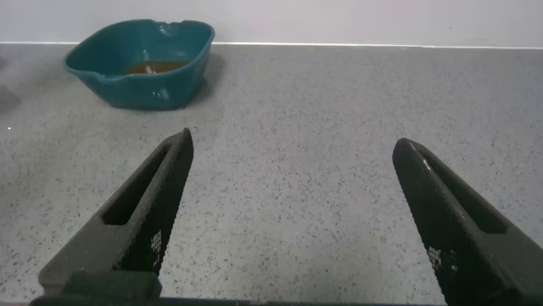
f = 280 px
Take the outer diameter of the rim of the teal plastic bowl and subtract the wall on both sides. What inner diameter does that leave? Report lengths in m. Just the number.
0.21
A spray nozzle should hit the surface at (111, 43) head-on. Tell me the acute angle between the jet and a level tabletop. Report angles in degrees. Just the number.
13
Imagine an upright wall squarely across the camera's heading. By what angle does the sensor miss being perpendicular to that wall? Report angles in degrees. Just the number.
46
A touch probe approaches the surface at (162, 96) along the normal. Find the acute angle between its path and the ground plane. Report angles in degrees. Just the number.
20
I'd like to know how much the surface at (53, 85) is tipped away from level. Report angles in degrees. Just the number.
0
